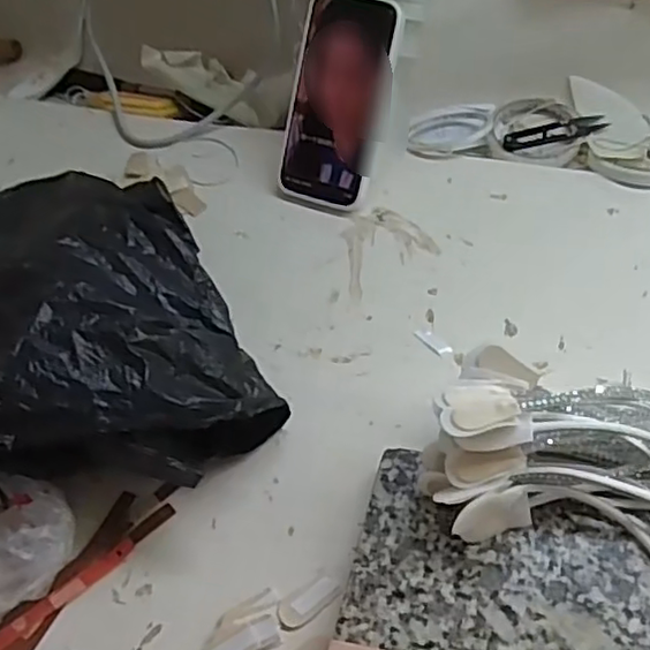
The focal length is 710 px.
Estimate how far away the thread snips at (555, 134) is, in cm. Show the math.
Edge pixels: (501, 144), (609, 123)
True span ≈ 10.3 cm
Span in the image = √((609 − 501)² + (144 − 123)²) = 110 px
Depth = focal length × true span ÷ span in the image = 710 × 10.3 ÷ 110 = 66.5 cm
